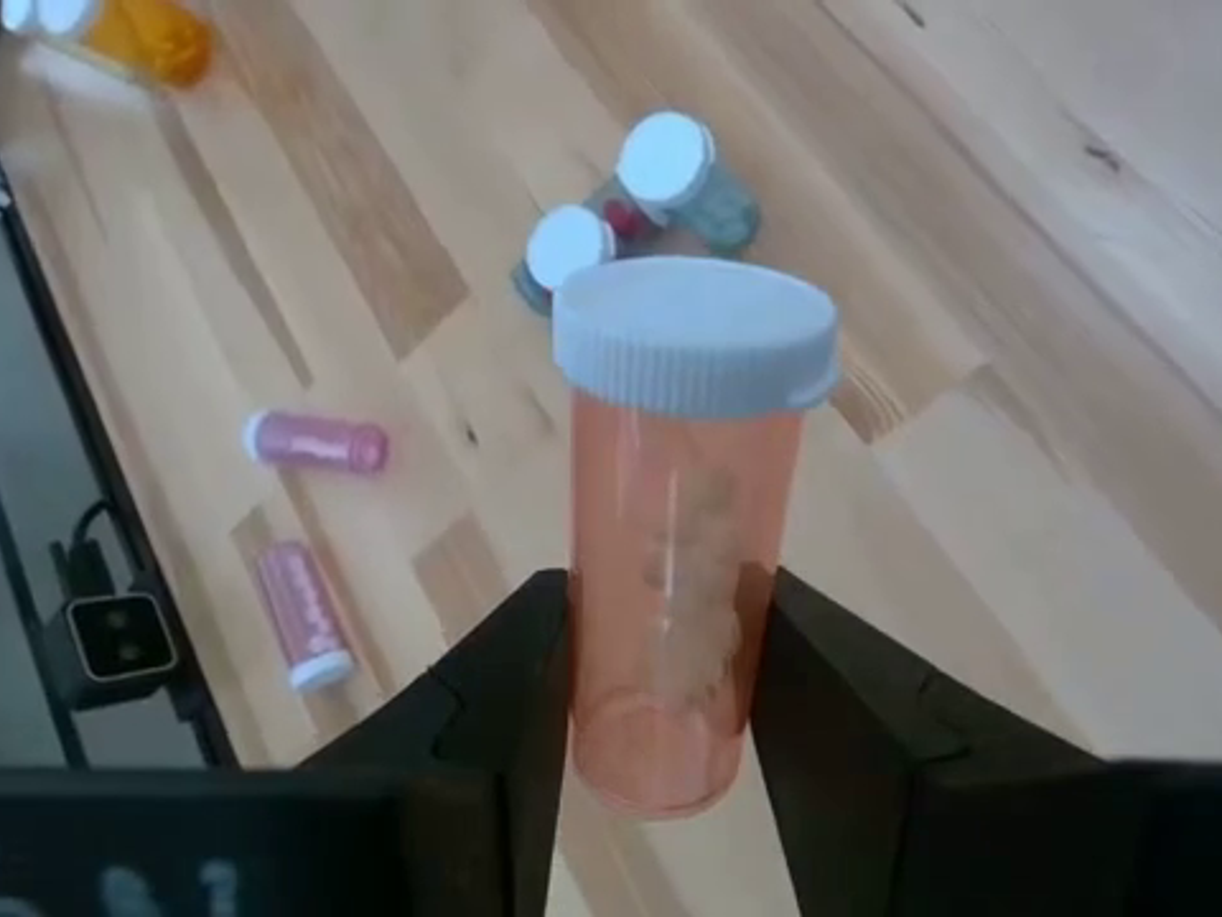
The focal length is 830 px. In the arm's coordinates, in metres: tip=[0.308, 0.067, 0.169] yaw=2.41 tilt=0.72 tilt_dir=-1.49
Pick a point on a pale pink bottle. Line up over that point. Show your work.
Pale pink bottle: pixel (678, 551)
Spot straight below the gripper: (905, 577)
Gap right in the image ≈ 0.015 m (as if seen from straight overhead; perspective puts the point's pixel left of the landing spot)
Gap up in the image ≈ 0.007 m
Image right, in the arm's axes = (cos(yaw), sin(yaw)) = (cos(2.41), sin(2.41)) = (-0.744, 0.668)
Image up, in the arm's axes = (-sin(yaw), cos(yaw)) = (-0.668, -0.744)
Move = gap right · image right + gap up · image up = 0.015 · (-0.744, 0.668) + 0.007 · (-0.668, -0.744) = (-0.016, 0.005) m
New position = tip + move = (0.308, 0.067) + (-0.016, 0.005) = (0.292, 0.072) m
Length of the move = √((-0.016)² + 0.005²) = 0.017 m
Lined up before moving (within 0.02 m)? 0.017 < 0.02, so yes
